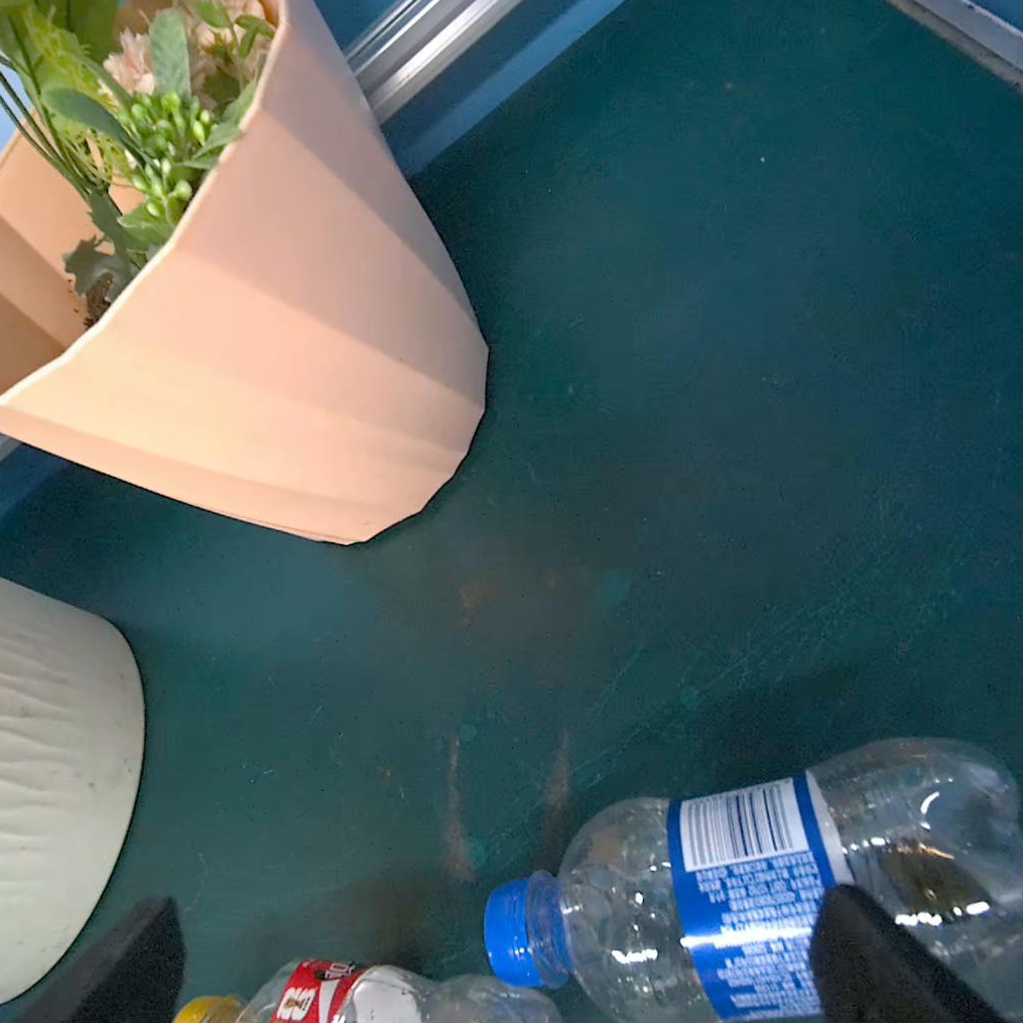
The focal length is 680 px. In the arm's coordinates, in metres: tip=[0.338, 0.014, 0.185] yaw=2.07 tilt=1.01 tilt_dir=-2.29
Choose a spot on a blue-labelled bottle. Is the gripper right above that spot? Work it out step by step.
Blue-labelled bottle: pixel (792, 886)
Spot straight below the gripper: (672, 908)
Error right in the picture: about 0.031 m
Error up in the picture: about 0.005 m
Picture right, in the arm's axes = (cos(yaw), sin(yaw)) = (cos(2.07), sin(2.07)) = (-0.479, 0.878)
Picture up, in the arm's axes = (-sin(yaw), cos(yaw)) = (-0.878, -0.479)
Move = error right * picture right + error up * picture up = 0.031 * (-0.479, 0.878) + 0.005 * (-0.878, -0.479) = (-0.019, 0.025) m
Goal = tip + move = (0.338, 0.014) + (-0.019, 0.025) = (0.319, 0.039) m
Distance to move = sqrt((-0.019)^2 + 0.025^2) = 0.031 m
Lined up (within 0.02 m)? 0.031 >= 0.02, so no
